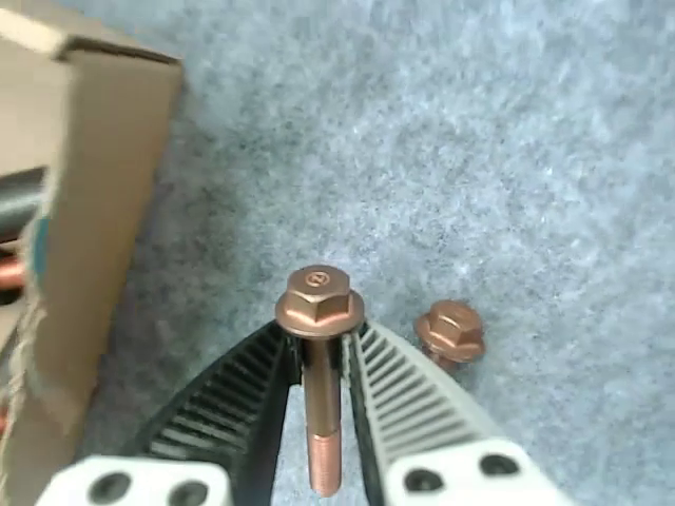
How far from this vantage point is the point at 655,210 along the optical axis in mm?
130

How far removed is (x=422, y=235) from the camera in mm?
138

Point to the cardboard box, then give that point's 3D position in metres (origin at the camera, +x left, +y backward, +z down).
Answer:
(100, 201), at (0.054, -0.110, -0.012)

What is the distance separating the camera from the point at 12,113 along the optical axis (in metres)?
0.133

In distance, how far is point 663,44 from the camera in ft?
0.379

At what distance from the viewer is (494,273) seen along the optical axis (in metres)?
0.140

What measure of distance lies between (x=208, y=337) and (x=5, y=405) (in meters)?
0.069

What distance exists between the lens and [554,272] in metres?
0.138

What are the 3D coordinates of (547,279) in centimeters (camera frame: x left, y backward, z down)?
(-6.1, -13.9, 0.8)

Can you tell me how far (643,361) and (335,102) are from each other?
12.0cm

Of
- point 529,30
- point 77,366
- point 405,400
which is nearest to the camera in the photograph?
point 405,400

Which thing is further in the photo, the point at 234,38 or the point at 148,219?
the point at 148,219

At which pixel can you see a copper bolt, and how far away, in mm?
(319, 304), 112 mm

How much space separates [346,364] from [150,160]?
0.251 feet

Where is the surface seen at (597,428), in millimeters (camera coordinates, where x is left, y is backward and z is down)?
(-84, -153, 56)

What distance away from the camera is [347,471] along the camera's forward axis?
0.167m

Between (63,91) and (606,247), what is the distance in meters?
0.136

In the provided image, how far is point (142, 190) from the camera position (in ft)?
0.443

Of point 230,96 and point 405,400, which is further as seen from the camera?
point 230,96
